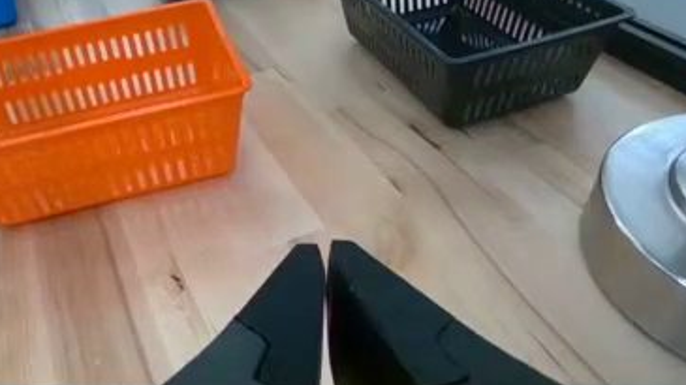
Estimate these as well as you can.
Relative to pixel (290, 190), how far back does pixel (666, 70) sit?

0.07m.

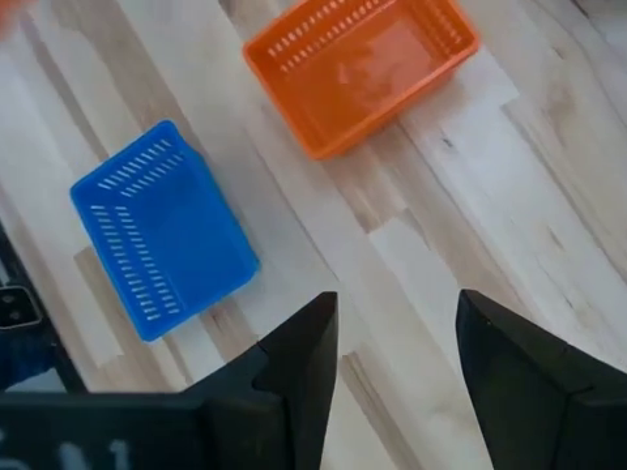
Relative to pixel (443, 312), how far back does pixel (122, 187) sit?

0.06m.

